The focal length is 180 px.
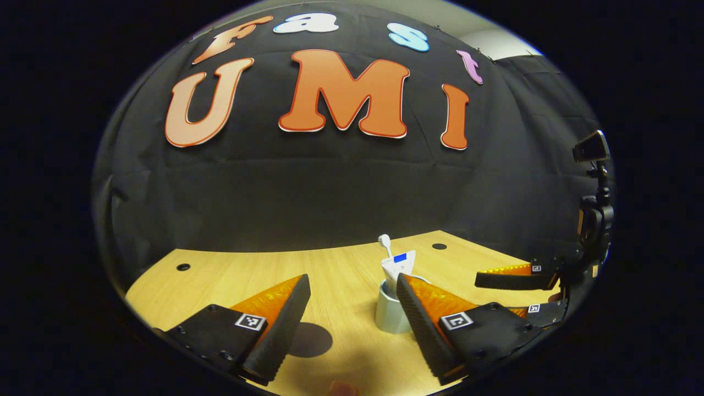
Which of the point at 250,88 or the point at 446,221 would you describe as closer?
the point at 250,88

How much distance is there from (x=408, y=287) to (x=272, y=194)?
44.4 centimetres

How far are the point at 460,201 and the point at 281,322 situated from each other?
32.89 inches

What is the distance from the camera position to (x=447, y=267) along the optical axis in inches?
16.58

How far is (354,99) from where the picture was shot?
0.431m

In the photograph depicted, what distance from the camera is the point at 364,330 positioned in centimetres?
22.9

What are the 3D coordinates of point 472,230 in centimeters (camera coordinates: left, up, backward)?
(-54.6, -13.6, -64.8)

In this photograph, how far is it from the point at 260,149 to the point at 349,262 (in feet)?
1.430

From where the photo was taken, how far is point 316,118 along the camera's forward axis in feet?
1.388

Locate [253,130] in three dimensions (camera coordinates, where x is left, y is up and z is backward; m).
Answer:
(0.259, 0.220, -0.381)

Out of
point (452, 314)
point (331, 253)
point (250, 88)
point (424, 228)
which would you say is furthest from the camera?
point (424, 228)

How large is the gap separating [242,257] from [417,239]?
626mm

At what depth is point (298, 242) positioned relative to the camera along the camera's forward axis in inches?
20.80

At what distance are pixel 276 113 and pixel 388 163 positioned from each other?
0.377 m

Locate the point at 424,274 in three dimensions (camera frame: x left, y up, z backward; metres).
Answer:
(-0.195, -0.214, -0.402)

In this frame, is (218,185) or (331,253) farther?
(331,253)

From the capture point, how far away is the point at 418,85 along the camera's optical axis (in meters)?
0.462

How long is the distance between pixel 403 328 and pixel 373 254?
12.85 inches

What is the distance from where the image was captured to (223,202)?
410mm

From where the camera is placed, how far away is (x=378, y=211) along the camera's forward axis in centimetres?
58.6

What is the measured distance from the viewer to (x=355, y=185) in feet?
1.734

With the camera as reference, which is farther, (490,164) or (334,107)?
(490,164)

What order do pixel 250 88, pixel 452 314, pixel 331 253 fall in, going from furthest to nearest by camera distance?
pixel 331 253 > pixel 250 88 > pixel 452 314
